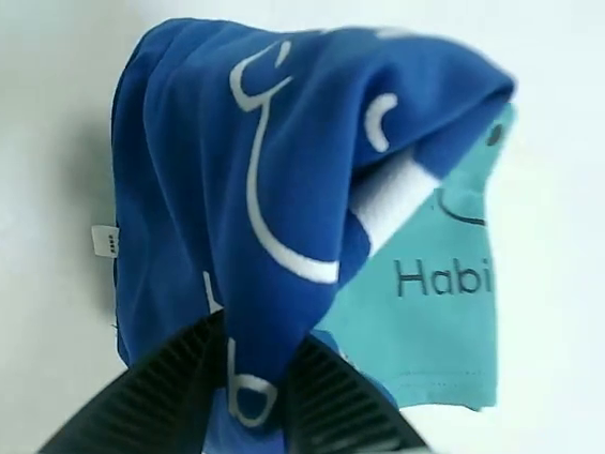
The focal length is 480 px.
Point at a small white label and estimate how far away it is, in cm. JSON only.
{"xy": [106, 236], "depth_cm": 25.4}
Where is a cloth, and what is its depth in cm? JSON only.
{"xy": [277, 202], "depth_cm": 9.9}
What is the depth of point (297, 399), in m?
0.10
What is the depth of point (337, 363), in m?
0.11
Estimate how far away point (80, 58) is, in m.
0.24
